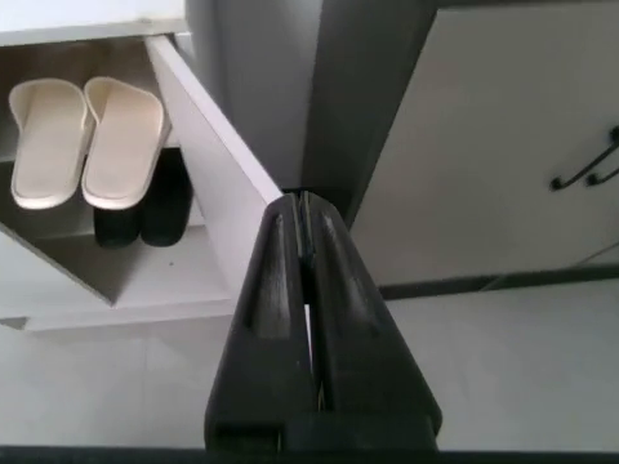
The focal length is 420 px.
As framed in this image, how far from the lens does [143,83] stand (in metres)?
0.518

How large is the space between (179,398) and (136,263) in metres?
0.328

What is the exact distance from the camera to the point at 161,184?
0.708 meters

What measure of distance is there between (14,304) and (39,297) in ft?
0.254

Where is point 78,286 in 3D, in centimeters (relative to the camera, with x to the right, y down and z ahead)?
(-43.5, 10.3, 75.1)

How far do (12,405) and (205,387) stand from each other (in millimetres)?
456

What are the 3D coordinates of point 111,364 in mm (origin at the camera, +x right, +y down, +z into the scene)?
(-470, 314, 955)

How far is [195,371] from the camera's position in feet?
3.186

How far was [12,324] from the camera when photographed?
97.2cm

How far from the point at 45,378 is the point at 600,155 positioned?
1.133m

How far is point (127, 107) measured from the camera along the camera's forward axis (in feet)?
1.638

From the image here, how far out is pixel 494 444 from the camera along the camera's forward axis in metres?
0.965

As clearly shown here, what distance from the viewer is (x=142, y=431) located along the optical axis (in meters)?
0.910

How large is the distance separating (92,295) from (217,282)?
254mm

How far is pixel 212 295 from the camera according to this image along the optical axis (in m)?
0.890

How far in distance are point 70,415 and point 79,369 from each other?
10.3cm

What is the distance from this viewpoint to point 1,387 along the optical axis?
931 millimetres

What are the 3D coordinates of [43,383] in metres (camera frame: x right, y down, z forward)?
(-0.630, 0.359, 0.935)
